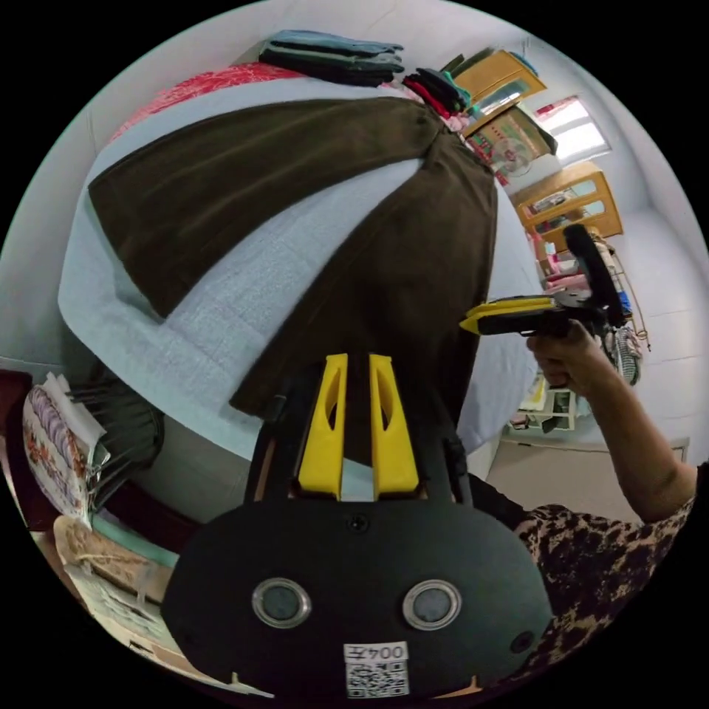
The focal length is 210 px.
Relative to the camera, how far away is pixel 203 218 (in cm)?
14.3

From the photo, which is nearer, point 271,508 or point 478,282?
point 271,508

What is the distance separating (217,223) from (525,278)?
88.0cm

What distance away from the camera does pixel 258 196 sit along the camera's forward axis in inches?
6.75

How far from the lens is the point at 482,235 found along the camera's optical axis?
40.7 centimetres

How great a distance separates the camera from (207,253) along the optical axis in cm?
15.2

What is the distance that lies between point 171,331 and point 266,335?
93 millimetres

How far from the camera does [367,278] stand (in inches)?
9.06

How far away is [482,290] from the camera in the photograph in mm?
356

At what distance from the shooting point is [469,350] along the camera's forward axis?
0.297 meters

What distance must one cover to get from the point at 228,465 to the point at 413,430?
104.4 cm

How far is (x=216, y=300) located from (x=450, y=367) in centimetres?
30.1

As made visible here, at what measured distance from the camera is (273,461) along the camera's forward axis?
0.216 feet

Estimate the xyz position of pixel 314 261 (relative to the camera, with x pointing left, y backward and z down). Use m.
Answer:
(0.047, -0.209, -0.108)

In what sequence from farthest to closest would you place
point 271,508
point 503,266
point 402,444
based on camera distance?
point 503,266
point 402,444
point 271,508

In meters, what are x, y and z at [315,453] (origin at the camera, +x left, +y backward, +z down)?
(0.015, -0.070, 0.033)

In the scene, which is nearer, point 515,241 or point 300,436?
point 300,436

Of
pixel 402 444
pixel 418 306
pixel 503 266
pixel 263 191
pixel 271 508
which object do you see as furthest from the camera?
pixel 503 266

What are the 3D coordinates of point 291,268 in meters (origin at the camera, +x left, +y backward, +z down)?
(0.069, -0.197, -0.095)

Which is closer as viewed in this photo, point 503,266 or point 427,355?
point 427,355

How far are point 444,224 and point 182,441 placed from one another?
121.0 centimetres

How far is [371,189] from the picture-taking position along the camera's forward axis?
0.260m
